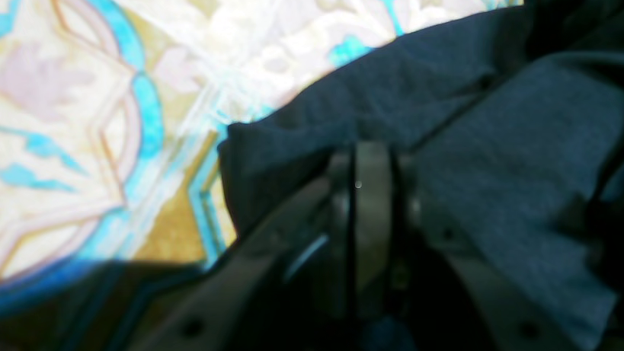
What's the camera's distance to the tiles at pixel (27, 71)? Answer in a sentence. Answer: From the lens, the tiles at pixel (27, 71) is about 106 millimetres away.
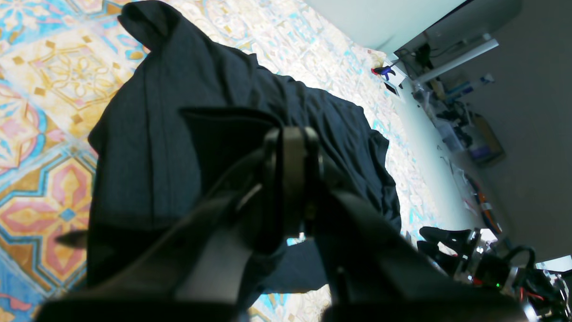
What's the camera's distance to pixel (20, 189)? Answer in a sentence. Answer: From the lens, pixel (20, 189) is about 184 millimetres away.
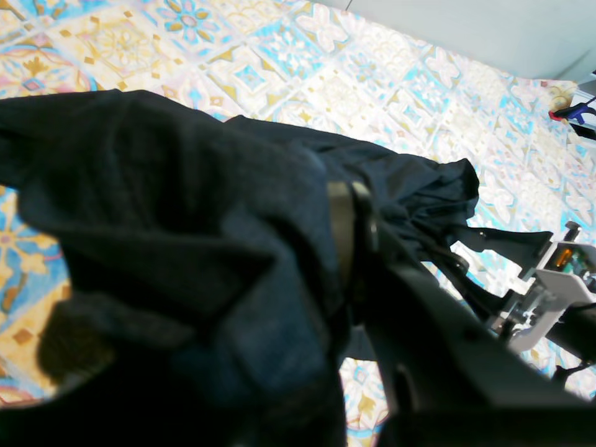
What's the camera's distance to pixel (442, 315)? Answer in a sentence. Answer: From the lens, pixel (442, 315) is about 67 millimetres away.
